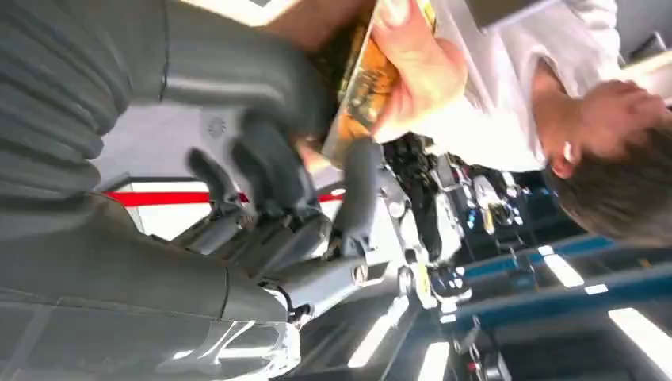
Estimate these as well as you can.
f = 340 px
How distant is pixel (449,288) from pixel (569,302) in m?
Answer:
About 2.12 meters.
By how much does the camera's distance to pixel (639,279) exceed its distance to pixel (409,220) in m?
Answer:
About 1.17 meters.
How do pixel (449,288) and pixel (504,189) compare, which is closer to the camera?
Answer:
Pixel (449,288).
